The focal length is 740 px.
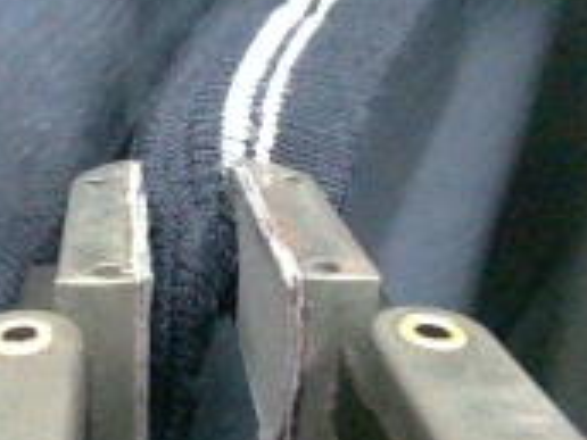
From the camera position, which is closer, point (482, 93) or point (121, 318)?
point (121, 318)

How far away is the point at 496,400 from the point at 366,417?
0.049ft

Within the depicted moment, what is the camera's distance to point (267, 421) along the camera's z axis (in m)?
0.097

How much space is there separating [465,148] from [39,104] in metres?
0.105

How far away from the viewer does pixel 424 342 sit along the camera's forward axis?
0.080 meters

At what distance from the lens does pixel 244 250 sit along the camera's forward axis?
10.7 cm

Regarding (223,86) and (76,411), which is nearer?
(76,411)

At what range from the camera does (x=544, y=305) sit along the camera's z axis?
0.185 m

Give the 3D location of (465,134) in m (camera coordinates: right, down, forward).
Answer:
(0.040, -0.020, 0.193)

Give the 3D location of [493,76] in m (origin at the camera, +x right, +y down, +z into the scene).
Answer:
(0.049, -0.036, 0.203)

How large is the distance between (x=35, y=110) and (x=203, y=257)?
0.045 m

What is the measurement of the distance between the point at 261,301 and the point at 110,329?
23 millimetres

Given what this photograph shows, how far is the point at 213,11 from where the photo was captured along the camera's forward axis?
0.553 ft

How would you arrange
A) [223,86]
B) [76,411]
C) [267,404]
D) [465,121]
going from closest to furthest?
[76,411]
[267,404]
[223,86]
[465,121]

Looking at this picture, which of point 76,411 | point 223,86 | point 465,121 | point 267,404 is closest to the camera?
point 76,411

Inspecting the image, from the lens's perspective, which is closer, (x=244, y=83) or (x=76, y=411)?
(x=76, y=411)

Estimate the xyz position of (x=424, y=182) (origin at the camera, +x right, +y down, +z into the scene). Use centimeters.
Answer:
(2.9, -0.8, 18.3)

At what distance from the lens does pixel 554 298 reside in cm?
18.7

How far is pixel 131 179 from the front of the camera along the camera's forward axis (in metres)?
0.114

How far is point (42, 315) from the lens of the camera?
0.256 feet

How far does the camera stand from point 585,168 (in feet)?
0.659
